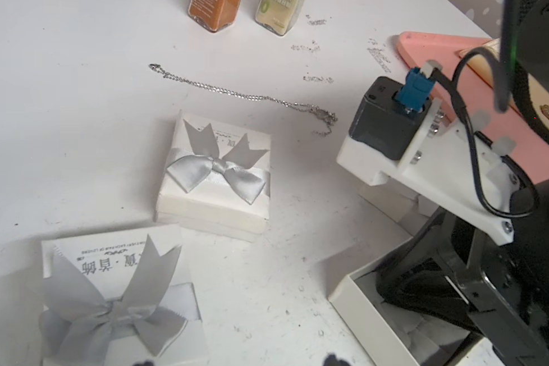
Question: Hey, quick question: would the box @ <207, 206> be too wide for the gripper if the fingers open to 50 millimetres?
Answer: yep

Question: Answer right or left: where is the box @ <207, 206> relative to the silver bow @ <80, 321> in the photo?
Answer: right

Question: Relative to the silver bow, is the box @ <207, 206> up or down in the image?
Answer: up

